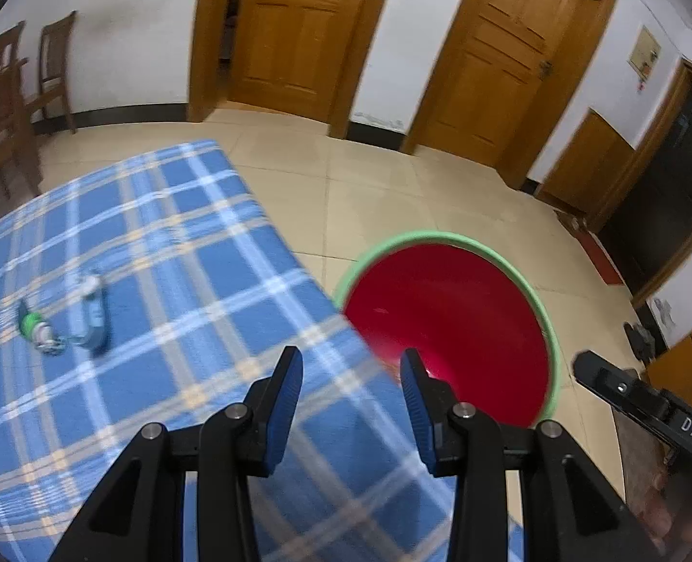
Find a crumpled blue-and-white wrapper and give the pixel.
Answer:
(92, 314)

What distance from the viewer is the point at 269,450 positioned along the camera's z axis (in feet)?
0.230

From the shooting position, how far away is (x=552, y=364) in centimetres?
24.0

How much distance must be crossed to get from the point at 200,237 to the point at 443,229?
1.221m

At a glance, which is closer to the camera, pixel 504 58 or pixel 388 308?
pixel 388 308

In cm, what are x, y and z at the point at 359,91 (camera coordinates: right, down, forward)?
(6.6, -104.0, 139.4)

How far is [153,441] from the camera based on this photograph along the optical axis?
6.0 centimetres

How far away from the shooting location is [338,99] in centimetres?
147.7

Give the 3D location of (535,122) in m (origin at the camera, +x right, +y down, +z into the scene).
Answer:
(1.322, -1.111, 1.551)

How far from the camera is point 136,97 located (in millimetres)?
1240

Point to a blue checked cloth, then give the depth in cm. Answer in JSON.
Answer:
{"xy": [213, 297], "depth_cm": 19.0}

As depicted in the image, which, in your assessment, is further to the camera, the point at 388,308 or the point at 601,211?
the point at 601,211

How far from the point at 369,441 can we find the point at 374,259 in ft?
0.600

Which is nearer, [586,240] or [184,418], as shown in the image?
[184,418]

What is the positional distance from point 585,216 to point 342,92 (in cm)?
229.2

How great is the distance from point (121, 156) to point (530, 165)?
101.79 inches

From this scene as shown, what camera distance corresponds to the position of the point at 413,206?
1.341m

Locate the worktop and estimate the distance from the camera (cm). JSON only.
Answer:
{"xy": [165, 230], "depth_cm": 21.5}

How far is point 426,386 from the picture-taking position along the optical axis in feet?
0.294

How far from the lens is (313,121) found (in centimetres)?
172.1
